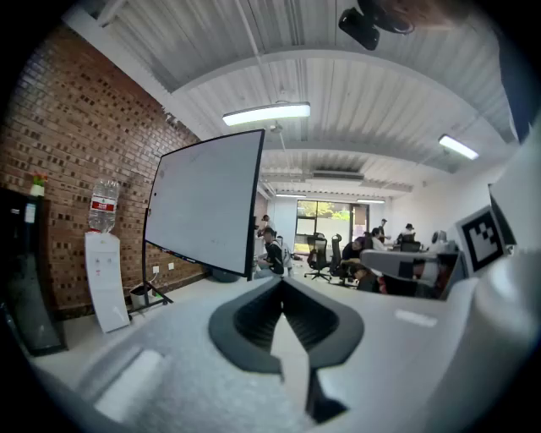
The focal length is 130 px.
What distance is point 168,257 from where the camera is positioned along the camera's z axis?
4.023ft

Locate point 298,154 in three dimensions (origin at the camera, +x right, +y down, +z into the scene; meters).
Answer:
(0.512, -1.214, 2.401)

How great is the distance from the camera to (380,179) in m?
2.787

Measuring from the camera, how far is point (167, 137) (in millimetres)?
1070

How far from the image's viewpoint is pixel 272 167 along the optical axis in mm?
3016

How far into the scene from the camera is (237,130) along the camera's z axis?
1.856m

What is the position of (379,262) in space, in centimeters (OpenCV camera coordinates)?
(12.4, 5.6, 11.8)

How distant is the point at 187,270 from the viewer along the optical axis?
1507 mm

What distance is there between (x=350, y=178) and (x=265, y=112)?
2257 millimetres

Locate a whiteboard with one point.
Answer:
(207, 207)

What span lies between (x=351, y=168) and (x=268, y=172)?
2.072 metres

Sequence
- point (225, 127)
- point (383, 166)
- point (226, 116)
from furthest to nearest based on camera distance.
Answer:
point (383, 166) > point (225, 127) > point (226, 116)

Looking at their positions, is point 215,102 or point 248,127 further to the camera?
point 248,127

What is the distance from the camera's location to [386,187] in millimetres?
2919

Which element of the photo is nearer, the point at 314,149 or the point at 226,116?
the point at 226,116

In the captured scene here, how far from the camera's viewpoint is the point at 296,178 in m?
3.061

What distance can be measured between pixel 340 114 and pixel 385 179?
255.7cm

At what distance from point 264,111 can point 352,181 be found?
2.361 m
